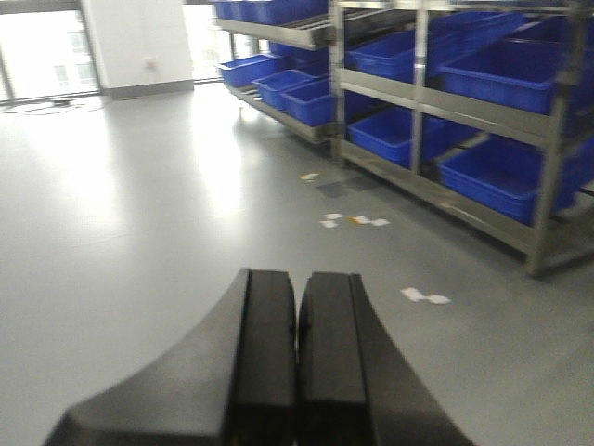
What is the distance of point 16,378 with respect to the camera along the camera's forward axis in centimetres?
129.3

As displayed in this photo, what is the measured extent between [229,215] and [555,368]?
1412 millimetres

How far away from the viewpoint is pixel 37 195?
2.48m

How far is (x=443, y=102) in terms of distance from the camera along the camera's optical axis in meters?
1.79

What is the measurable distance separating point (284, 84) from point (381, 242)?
168.4cm

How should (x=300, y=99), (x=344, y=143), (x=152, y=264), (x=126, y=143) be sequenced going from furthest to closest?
(x=126, y=143) > (x=300, y=99) > (x=344, y=143) > (x=152, y=264)

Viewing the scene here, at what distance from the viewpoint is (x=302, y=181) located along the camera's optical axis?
252.4 centimetres

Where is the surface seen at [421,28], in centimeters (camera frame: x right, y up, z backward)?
(53.2, 69.1, -183.7)

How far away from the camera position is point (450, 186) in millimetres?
1881

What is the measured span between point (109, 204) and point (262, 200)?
78.0 cm

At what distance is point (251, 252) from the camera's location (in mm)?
1856

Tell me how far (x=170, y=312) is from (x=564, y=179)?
1470 mm

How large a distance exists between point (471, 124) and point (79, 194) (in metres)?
1.97

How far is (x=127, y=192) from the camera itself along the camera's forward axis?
2472 millimetres

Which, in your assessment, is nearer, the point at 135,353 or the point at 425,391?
the point at 425,391

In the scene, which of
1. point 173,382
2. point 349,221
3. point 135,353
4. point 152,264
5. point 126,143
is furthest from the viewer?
point 126,143

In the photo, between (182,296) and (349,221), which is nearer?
(182,296)

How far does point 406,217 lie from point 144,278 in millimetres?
1155

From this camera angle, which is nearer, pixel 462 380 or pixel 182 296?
pixel 462 380

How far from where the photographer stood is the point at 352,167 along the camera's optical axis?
2.65 metres

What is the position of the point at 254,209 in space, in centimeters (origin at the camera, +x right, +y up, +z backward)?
(-16.1, -3.7, -222.6)

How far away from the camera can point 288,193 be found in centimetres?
238.5

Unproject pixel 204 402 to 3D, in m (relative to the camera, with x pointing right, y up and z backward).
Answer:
(-0.013, -0.031, -0.070)
